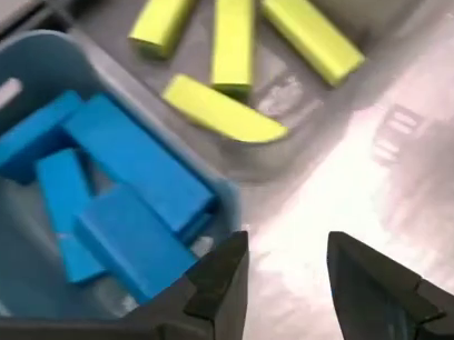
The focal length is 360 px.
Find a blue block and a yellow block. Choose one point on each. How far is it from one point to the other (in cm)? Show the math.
Blue block: at (35, 139), depth: about 19.6 cm
Yellow block: at (328, 51), depth: about 22.7 cm
Offset across the image: about 17.8 cm
Depth offset = 22.7 - 19.6 = 3.1 cm
Distance = sqrt(offset across the image^2 + depth offset^2) = sqrt(17.8^2 + 3.1^2) = 18.1 cm
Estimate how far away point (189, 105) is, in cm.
21.2
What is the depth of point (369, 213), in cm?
21.6
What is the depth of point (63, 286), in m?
0.198
